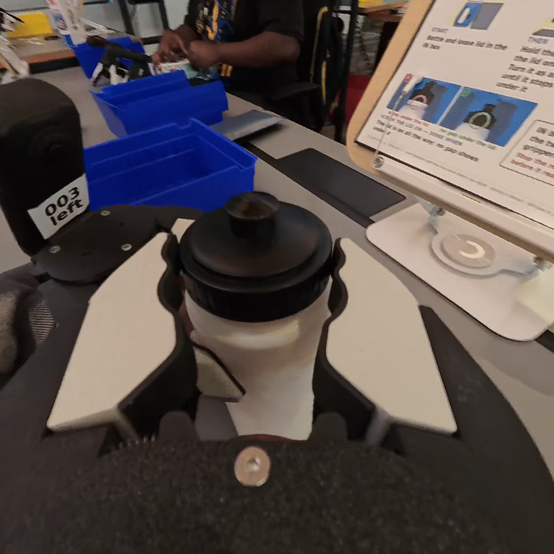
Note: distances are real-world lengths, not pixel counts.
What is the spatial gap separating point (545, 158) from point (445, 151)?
0.242 feet

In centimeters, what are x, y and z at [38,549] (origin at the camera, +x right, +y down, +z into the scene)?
(-3.3, 3.7, 4.0)

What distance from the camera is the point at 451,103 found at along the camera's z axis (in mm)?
289

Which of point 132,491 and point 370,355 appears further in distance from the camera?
point 370,355

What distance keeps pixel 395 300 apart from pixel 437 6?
0.363 meters

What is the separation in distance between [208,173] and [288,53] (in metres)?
0.766

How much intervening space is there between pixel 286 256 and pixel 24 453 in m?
0.087

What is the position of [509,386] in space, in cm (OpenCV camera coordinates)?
(21.5, 10.1, 29.9)

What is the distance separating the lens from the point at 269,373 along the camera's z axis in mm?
135

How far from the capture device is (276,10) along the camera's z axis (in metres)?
0.934

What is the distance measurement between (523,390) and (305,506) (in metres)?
0.341

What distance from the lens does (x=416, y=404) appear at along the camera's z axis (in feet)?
0.218

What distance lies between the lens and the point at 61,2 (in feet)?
4.190

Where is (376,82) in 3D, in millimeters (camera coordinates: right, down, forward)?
(113, -226, 338)

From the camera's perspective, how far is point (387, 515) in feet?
0.156

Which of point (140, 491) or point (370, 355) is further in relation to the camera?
point (370, 355)

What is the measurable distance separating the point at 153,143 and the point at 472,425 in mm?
567

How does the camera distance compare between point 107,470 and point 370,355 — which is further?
point 370,355

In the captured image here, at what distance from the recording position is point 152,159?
505 mm

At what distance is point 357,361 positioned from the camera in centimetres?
7.4

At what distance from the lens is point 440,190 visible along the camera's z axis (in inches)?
11.11
